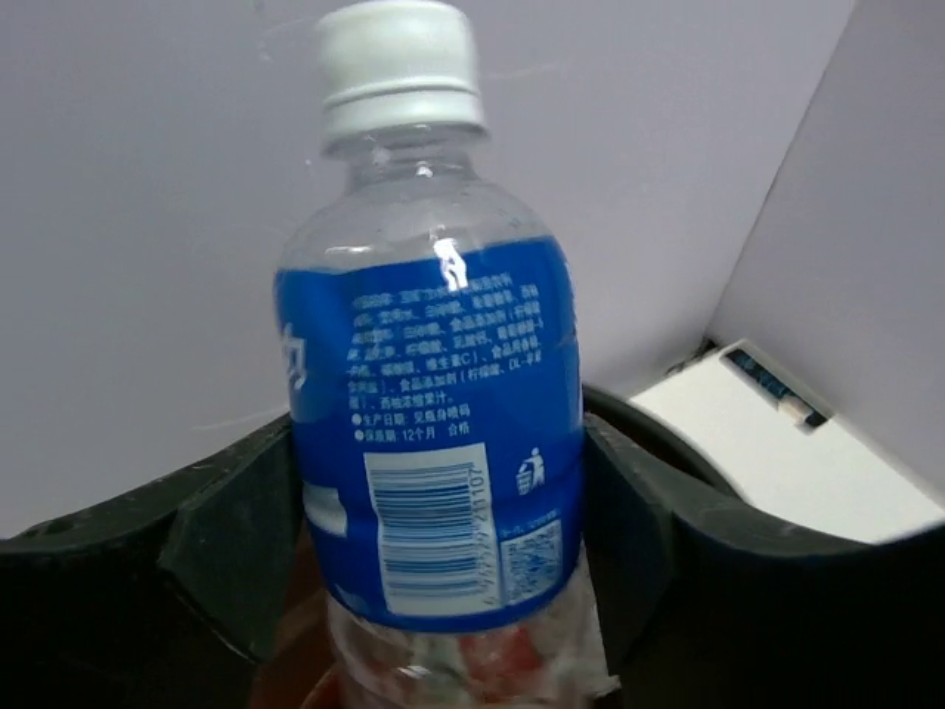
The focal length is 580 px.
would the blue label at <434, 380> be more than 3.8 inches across No.
